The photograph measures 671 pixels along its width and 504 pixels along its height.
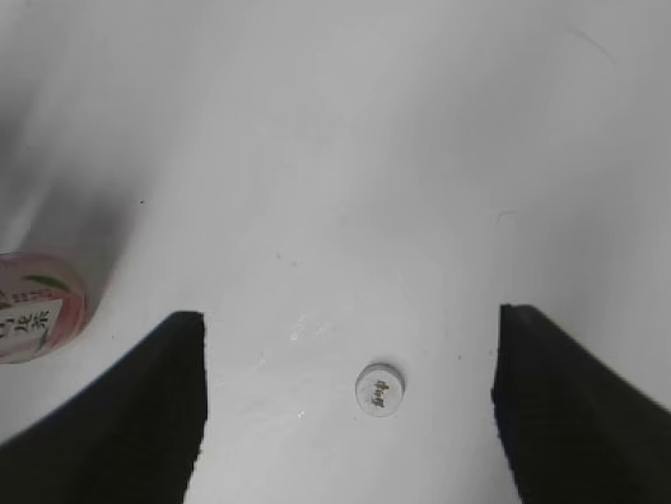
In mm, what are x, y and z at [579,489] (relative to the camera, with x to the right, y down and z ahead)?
(32, 31, 83)

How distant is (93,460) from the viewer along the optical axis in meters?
0.075

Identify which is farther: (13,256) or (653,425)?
(13,256)

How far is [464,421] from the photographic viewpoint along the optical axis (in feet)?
1.279

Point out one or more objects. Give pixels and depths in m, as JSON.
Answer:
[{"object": "bottle label", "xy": [13, 317], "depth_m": 0.326}, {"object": "cap", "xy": [381, 388], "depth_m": 0.390}]

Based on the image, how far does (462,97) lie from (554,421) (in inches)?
12.59

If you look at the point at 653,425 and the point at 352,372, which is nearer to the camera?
the point at 653,425

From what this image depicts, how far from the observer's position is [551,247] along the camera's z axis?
382 millimetres

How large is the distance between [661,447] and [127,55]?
397 mm

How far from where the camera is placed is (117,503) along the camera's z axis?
0.081 meters

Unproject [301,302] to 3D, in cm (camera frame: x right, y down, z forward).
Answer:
(-2.2, 3.2, 39.6)

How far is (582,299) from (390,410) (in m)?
0.137

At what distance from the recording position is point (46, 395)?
0.412 m

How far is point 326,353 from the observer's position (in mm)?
396

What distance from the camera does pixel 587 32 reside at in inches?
14.80

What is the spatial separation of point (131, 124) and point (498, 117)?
0.232m

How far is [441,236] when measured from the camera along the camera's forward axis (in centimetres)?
38.7
